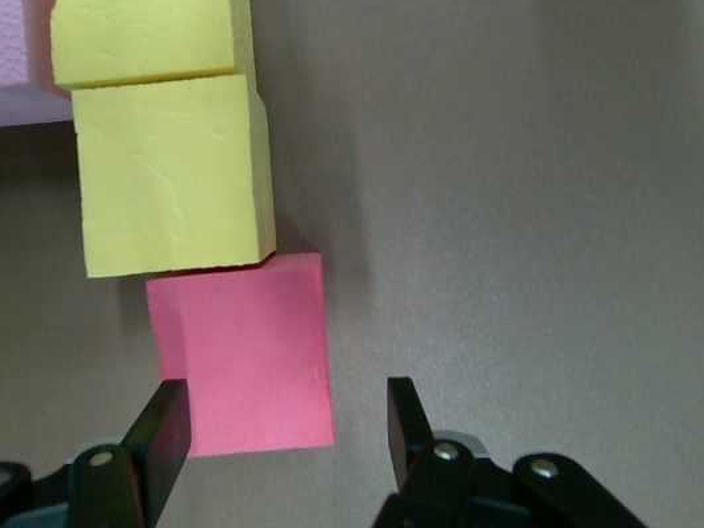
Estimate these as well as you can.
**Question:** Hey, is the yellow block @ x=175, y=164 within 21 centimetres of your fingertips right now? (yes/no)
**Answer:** yes

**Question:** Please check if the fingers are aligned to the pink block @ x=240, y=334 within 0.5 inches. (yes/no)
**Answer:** no

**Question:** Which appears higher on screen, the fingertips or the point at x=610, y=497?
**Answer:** the fingertips

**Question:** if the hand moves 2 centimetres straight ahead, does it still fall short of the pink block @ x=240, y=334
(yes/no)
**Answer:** no

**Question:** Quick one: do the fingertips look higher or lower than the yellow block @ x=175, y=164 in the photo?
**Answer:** lower

